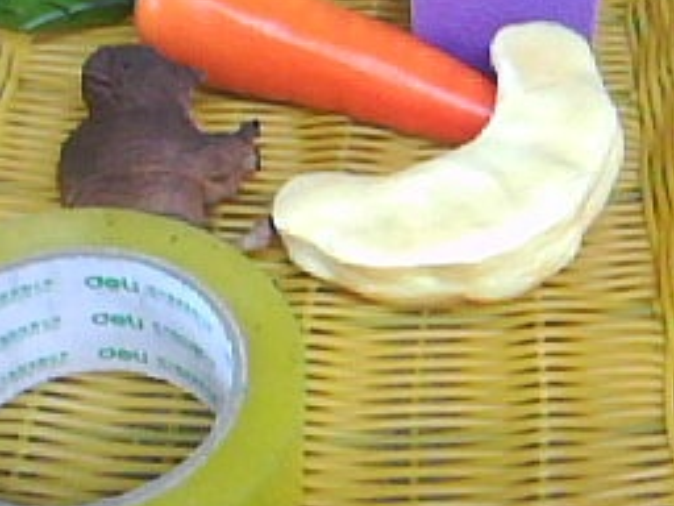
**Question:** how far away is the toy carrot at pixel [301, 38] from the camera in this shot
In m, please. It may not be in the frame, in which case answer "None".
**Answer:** 0.412

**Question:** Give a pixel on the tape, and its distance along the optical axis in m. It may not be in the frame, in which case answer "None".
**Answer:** [69, 430], 0.354 meters

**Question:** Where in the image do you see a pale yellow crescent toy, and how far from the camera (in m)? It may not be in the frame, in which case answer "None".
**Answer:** [472, 185], 0.366 meters

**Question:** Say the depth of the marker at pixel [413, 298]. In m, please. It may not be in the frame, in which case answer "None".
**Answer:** None

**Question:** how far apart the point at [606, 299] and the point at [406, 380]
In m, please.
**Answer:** 0.067

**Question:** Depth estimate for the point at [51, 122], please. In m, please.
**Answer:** 0.428

